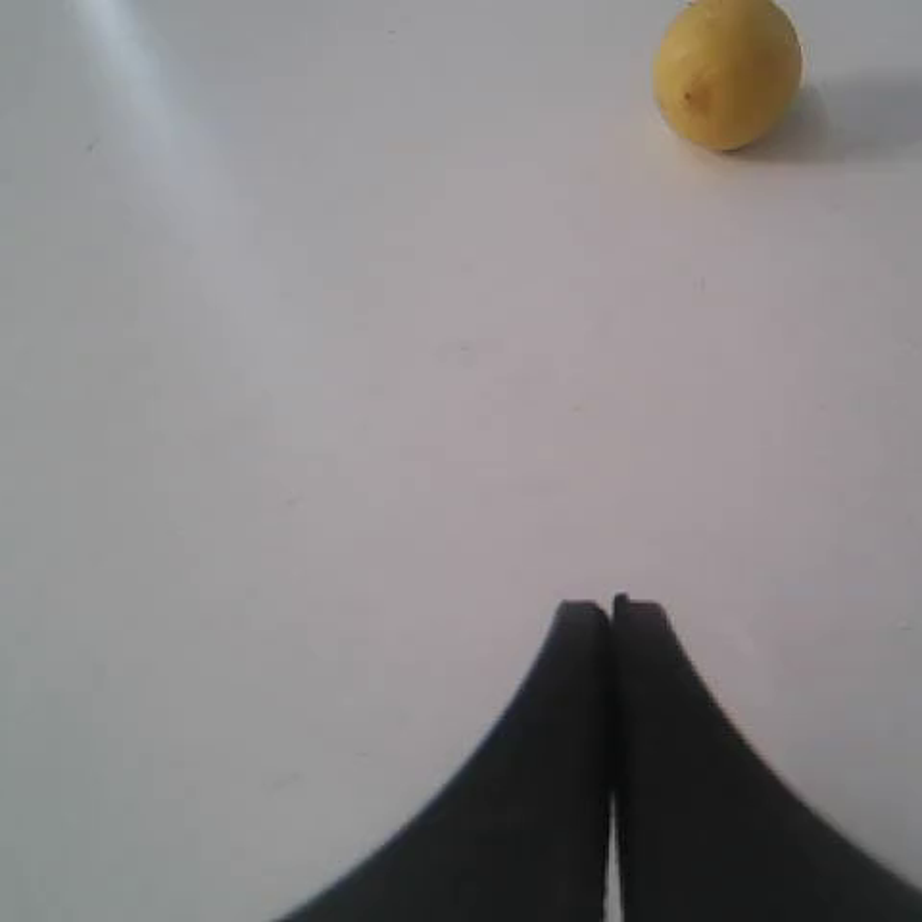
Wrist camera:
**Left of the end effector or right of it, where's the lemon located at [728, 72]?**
right

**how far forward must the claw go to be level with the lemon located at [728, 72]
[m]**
0.270 metres

